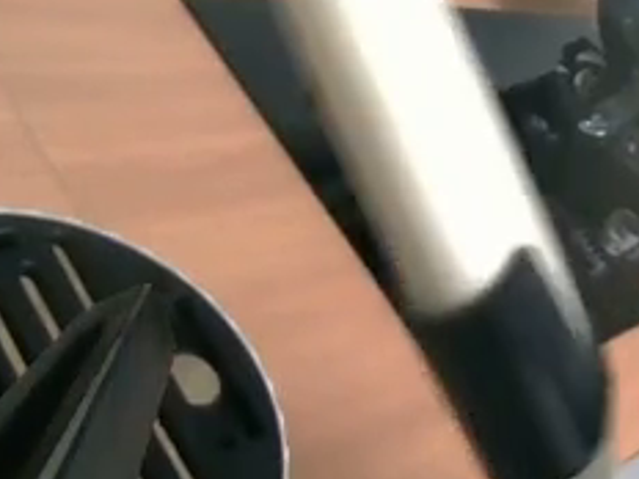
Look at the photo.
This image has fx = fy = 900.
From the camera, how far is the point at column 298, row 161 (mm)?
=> 692
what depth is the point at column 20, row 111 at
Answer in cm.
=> 57.8
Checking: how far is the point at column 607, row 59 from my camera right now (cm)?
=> 95.4
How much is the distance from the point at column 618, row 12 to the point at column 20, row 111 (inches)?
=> 28.1
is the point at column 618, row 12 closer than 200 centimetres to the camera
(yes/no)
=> Yes.
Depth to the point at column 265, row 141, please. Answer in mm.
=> 688
